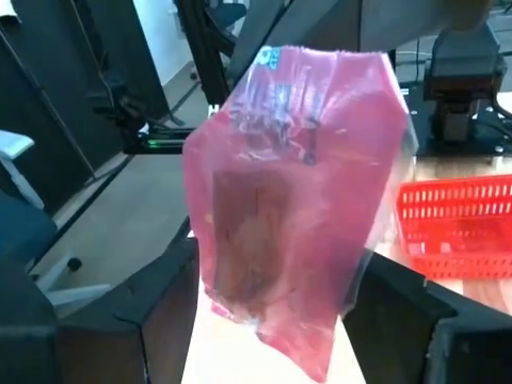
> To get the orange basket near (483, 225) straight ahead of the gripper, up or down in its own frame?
Down
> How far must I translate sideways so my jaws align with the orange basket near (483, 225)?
28.3 centimetres to the right
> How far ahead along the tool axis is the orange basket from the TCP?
About 27.3 centimetres
